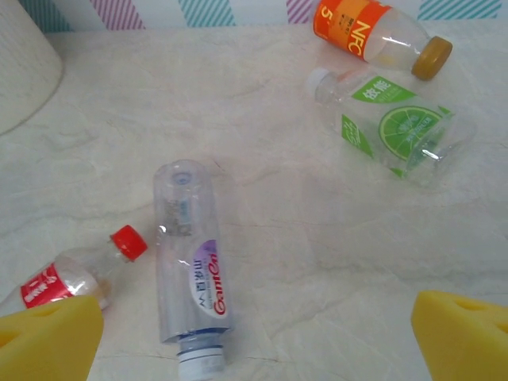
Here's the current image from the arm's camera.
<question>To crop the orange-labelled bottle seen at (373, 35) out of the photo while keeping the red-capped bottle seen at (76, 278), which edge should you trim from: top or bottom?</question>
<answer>top</answer>
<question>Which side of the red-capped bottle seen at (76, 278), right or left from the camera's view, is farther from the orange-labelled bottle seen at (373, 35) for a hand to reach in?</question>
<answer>left</answer>
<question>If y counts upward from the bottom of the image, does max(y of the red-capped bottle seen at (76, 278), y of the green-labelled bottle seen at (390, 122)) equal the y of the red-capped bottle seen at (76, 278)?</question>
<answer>no</answer>
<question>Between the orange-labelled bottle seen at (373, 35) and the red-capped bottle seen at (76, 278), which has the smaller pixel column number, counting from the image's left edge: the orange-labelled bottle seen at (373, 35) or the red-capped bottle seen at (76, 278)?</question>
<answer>the red-capped bottle</answer>
